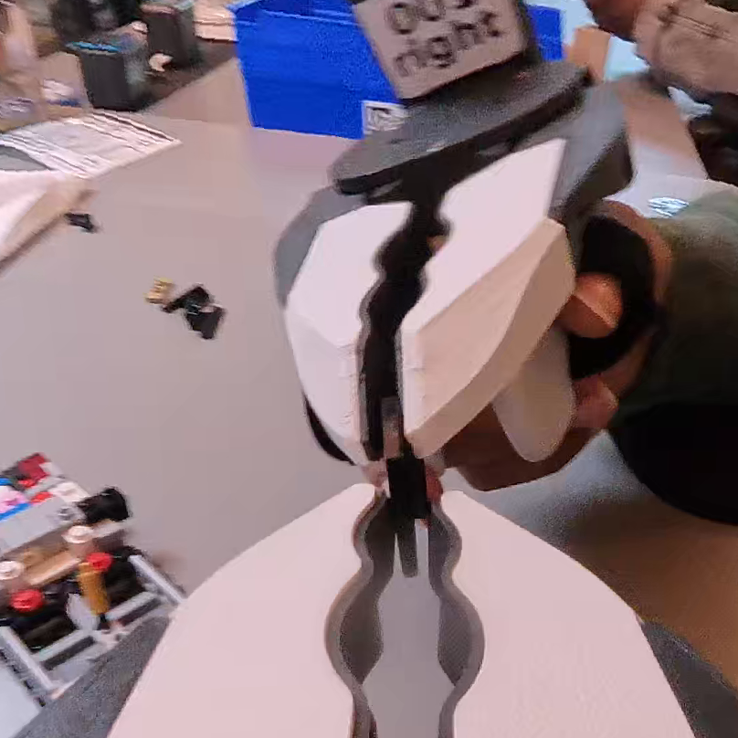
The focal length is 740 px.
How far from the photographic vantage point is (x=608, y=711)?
0.072 meters

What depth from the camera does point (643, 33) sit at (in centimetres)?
102.2

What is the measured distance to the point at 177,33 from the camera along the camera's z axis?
1.001 metres

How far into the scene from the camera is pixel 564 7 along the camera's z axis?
1.520m

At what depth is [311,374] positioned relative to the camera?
0.151m

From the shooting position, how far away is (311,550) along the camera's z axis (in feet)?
0.344

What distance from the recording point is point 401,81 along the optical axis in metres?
0.247

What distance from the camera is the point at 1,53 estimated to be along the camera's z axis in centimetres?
63.6

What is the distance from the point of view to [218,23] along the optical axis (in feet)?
4.058
